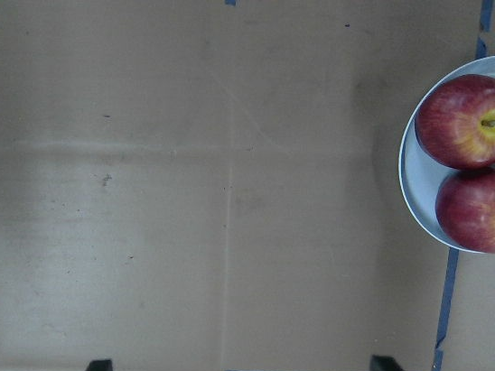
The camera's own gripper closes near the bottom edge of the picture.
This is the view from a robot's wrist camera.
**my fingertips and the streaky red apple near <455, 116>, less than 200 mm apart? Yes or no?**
no

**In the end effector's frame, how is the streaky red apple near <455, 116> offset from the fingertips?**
181 mm to the right; 119 mm up; 183 mm forward

